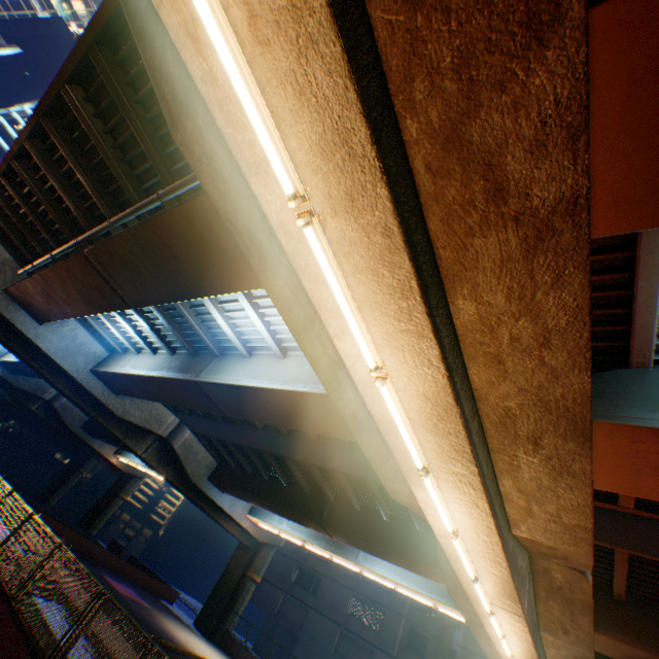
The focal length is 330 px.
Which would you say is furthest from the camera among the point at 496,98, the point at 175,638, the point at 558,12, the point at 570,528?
the point at 175,638

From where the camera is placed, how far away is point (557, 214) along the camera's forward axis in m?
3.04

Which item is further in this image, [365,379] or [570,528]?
[570,528]

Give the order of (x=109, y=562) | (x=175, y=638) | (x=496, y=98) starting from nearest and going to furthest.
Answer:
1. (x=496, y=98)
2. (x=175, y=638)
3. (x=109, y=562)

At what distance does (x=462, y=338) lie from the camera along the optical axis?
445 cm

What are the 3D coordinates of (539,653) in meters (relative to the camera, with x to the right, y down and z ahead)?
(6.96, 10.75, 10.94)

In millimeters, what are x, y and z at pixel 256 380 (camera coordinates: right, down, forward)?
(-2330, 1636, 10578)

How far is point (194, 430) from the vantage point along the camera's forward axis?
76.7 ft

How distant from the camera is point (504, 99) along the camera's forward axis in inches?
106

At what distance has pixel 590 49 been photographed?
2867mm

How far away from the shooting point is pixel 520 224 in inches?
127

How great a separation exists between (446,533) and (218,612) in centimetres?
2813

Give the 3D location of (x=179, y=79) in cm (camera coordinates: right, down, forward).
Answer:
(-181, -302, 399)

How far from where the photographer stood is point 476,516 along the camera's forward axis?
627cm

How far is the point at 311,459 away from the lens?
17.1 metres

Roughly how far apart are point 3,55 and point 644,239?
242 feet

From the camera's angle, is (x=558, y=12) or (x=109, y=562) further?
(x=109, y=562)

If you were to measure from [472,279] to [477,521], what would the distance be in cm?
515

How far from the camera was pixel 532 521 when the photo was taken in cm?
667

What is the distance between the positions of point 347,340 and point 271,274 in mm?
1759

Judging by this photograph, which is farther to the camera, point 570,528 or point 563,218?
point 570,528

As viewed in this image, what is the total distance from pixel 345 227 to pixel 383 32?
1.59 meters

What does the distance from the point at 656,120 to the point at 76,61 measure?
404 inches
